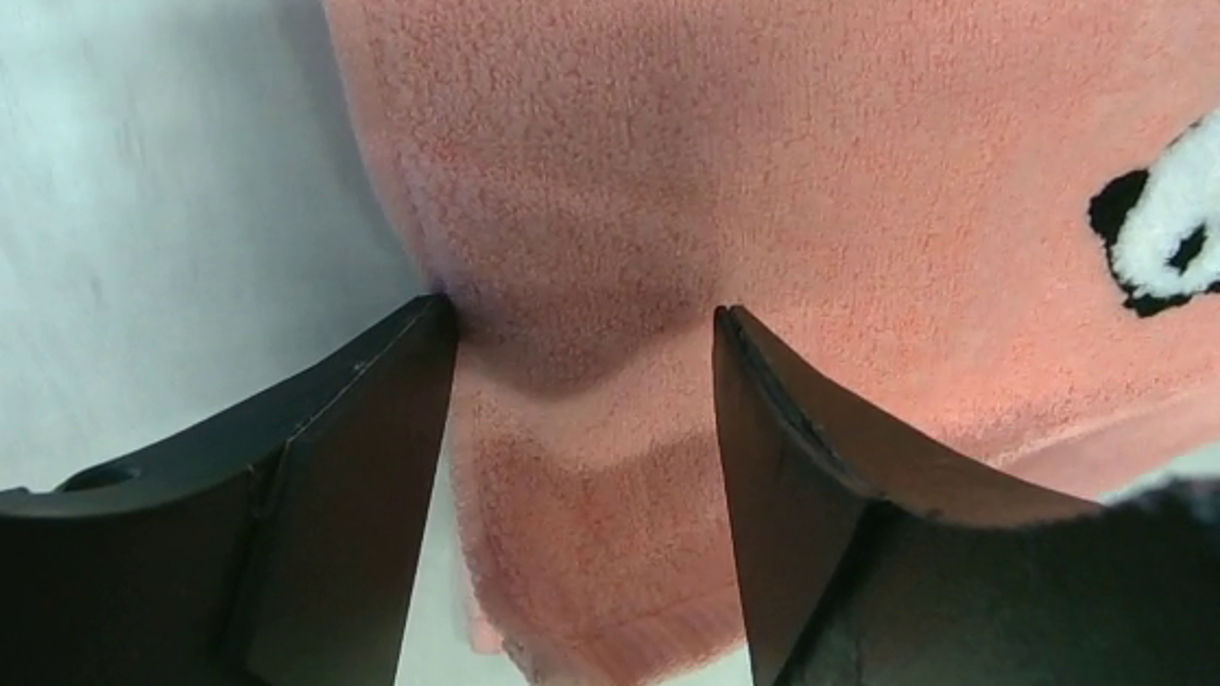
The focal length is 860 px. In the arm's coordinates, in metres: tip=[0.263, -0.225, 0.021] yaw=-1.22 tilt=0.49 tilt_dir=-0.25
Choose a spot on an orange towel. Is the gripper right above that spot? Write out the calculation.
Orange towel: at (869, 16)
Going straight down, the gripper lands at: (576, 316)
Offset right in the picture ~ 0.051 m
Offset up in the picture ~ 0.049 m
Picture right, in the arm's axes = (cos(yaw), sin(yaw)) = (cos(-1.22), sin(-1.22)) = (0.344, -0.939)
Picture up, in the arm's axes = (-sin(yaw), cos(yaw)) = (0.939, 0.344)
Move = offset right * picture right + offset up * picture up = 0.051 * (0.344, -0.939) + 0.049 * (0.939, 0.344) = (0.064, -0.031) m
Target = tip + move = (0.263, -0.225) + (0.064, -0.031) = (0.327, -0.256) m
Distance to move = sqrt(0.064**2 + (-0.031)**2) = 0.071 m
Lined up (within 0.02 m)? 0.071 >= 0.02, so no
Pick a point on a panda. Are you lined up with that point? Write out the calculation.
Panda: at (1205, 221)
Going straight down, the gripper lands at: (576, 316)
Offset right in the picture ~ 0.145 m
Offset up in the picture ~ -0.004 m
Picture right, in the arm's axes = (cos(yaw), sin(yaw)) = (cos(-1.22), sin(-1.22)) = (0.344, -0.939)
Picture up, in the arm's axes = (-sin(yaw), cos(yaw)) = (0.939, 0.344)
Move = offset right * picture right + offset up * picture up = 0.145 * (0.344, -0.939) + (-0.004) * (0.939, 0.344) = (0.046, -0.138) m
Target = tip + move = (0.263, -0.225) + (0.046, -0.138) = (0.309, -0.363) m
Distance to move = sqrt(0.046**2 + (-0.138)**2) = 0.145 m
Lined up (within 0.02 m)? 0.145 >= 0.02, so no
